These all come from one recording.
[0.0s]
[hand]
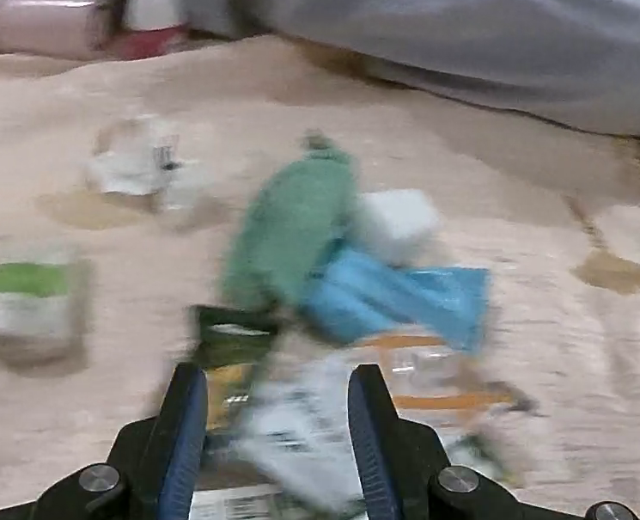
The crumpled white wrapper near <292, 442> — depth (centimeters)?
22 cm
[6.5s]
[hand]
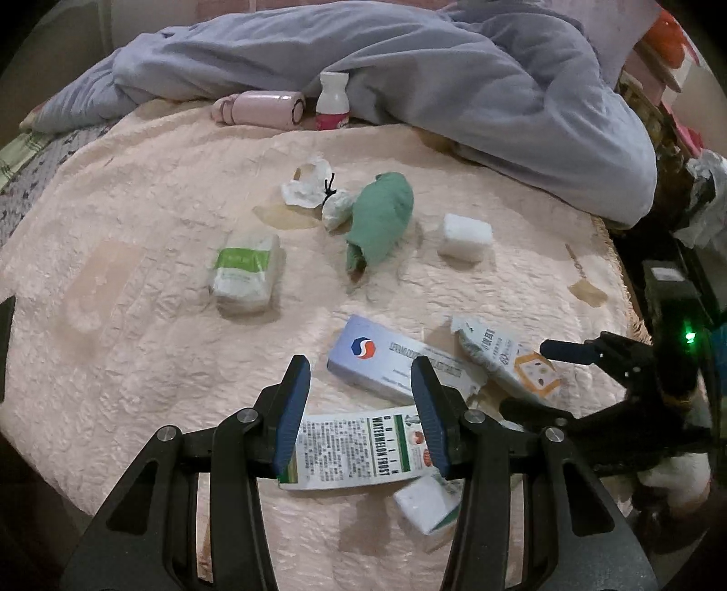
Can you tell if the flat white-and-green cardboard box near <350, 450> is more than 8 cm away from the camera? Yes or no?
Yes
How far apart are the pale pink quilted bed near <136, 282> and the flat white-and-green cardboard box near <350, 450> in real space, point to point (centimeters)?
25 cm
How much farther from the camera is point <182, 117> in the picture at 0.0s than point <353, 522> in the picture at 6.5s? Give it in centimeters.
27 cm
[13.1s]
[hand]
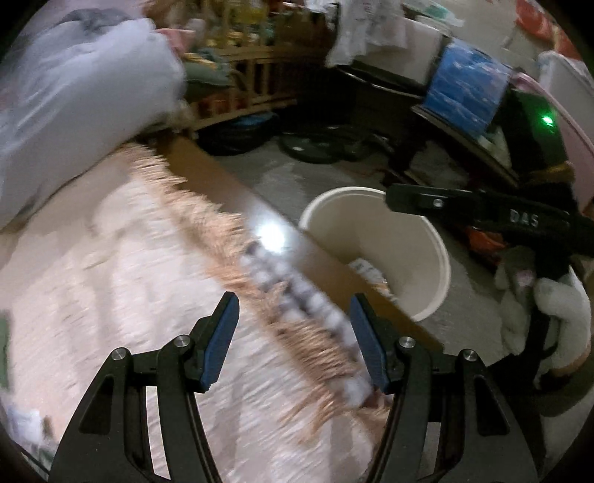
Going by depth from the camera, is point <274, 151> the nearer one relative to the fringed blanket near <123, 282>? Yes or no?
No
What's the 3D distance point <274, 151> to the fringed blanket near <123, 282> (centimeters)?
106 cm
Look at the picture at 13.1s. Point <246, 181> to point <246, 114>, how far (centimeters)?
35 cm
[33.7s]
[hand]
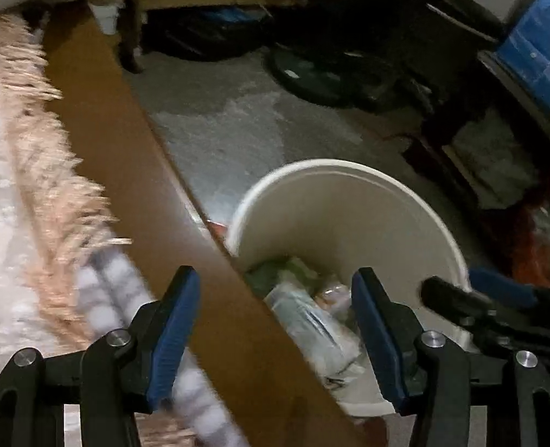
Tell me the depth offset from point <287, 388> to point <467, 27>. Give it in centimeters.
54 cm
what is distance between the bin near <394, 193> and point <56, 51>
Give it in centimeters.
39 cm
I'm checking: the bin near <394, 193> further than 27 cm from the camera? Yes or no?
Yes
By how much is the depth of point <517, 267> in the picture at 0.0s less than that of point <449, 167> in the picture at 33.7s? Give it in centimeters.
53 cm
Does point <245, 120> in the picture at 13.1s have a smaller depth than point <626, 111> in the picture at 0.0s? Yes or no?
No
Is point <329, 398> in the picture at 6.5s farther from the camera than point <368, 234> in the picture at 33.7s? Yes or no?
No
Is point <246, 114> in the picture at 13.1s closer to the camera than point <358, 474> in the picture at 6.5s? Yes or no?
No
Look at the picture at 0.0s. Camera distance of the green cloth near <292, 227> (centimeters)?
29 cm
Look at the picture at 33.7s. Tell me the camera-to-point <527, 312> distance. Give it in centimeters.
18 cm
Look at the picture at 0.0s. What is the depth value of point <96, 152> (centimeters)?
37 cm
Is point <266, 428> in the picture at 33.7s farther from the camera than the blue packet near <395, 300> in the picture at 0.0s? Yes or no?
No
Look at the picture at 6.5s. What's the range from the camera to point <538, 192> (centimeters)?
32 cm
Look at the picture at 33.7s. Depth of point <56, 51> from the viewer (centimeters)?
22 cm
